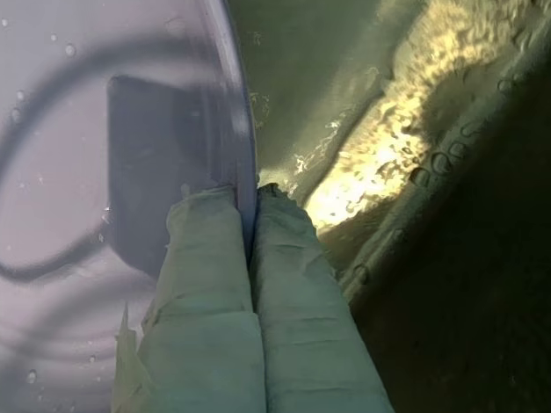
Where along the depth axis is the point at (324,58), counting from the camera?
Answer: about 23.5 centimetres
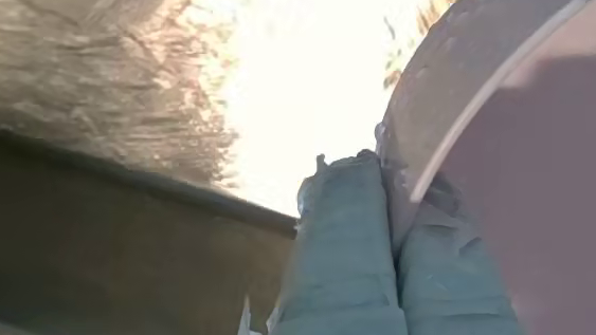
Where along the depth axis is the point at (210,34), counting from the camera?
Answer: about 50.2 centimetres
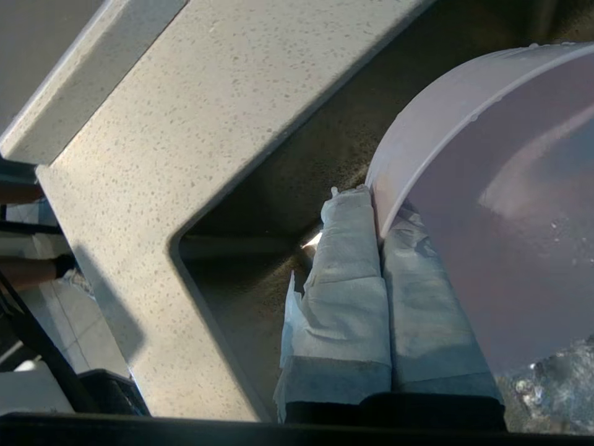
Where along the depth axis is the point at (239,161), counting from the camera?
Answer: about 33.5 centimetres
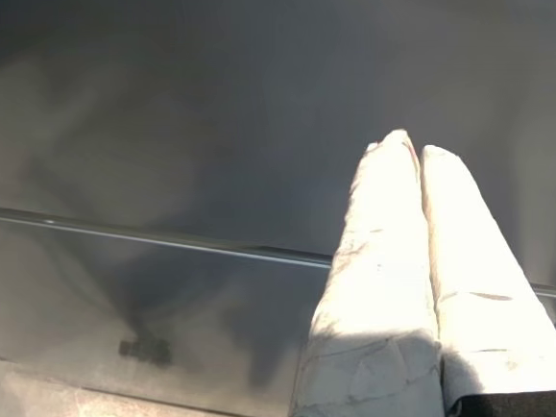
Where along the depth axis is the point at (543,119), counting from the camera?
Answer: about 29.6 centimetres
